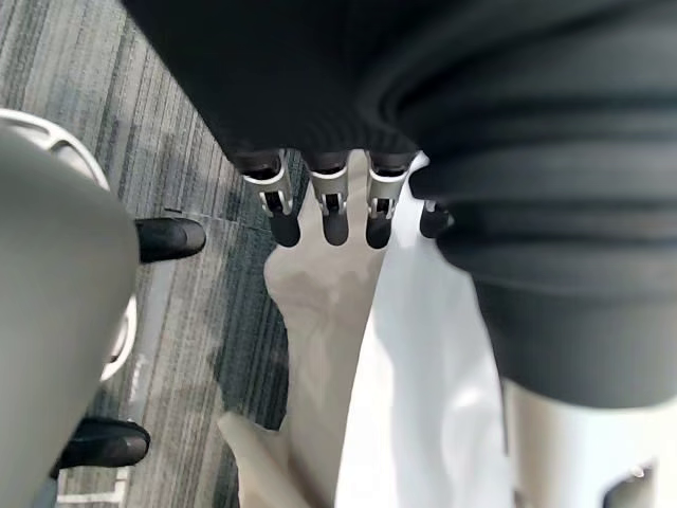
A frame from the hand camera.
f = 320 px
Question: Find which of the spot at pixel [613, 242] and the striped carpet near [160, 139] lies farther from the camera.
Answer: the striped carpet near [160, 139]

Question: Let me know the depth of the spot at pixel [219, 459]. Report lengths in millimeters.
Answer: 582 mm

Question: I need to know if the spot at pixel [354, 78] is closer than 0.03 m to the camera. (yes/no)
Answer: no

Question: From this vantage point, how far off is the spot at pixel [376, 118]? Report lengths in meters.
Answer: 0.071 m

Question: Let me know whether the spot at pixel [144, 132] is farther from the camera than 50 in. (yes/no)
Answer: no

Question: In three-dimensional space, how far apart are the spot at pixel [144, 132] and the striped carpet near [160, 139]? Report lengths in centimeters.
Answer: 2.3 cm

